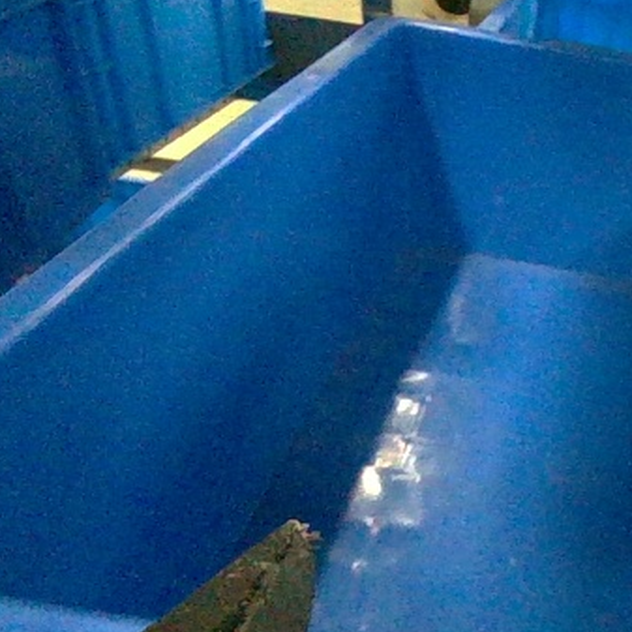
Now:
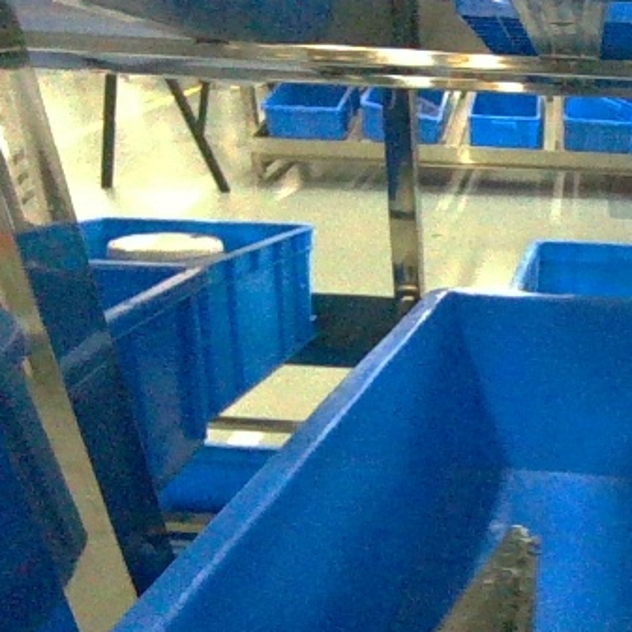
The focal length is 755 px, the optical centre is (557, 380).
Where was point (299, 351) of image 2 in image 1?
[246, 84]
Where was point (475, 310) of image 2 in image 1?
[434, 52]
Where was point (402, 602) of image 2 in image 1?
[315, 409]
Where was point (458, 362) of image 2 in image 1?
[410, 117]
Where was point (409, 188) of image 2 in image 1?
out of view
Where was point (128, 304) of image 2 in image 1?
out of view
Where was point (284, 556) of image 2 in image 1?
[71, 388]
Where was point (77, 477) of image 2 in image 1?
out of view
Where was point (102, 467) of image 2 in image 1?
out of view
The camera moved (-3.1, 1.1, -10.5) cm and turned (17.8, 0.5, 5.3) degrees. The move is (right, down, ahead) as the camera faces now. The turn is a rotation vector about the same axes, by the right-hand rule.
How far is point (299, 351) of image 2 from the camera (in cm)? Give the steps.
In image 1: (246, 84)
Lens distortion: small
Without the rotation = (246, 84) rotated by (-17.8, -0.5, -5.3) degrees = (244, 359)
Disparity in x = 244 - 299 = -55 px
Pixels from centre = 244 - 557 = -313 px
Depth = (focal length * move right - pixels from centre * move ahead) / disparity = (755 * (-3.1) - (-313) * (-10.5)) / (-55) = (-2340.5 - 3286.5) / (-55) = -5627 / (-55) = 102.3 cm
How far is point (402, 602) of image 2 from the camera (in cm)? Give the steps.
In image 1: (315, 409)
Lens distortion: small
Without the rotation = (315, 409) rotated by (-17.8, -0.5, -5.3) degrees = (306, 680)
Disparity in x = 306 - 402 = -96 px
Pixels from centre = 306 - 557 = -251 px
Depth = (focal length * move right - pixels from centre * move ahead) / disparity = (755 * (-3.1) - (-251) * (-10.5)) / (-96) = (-2340.5 - 2635.5) / (-96) = -4976 / (-96) = 51.8 cm
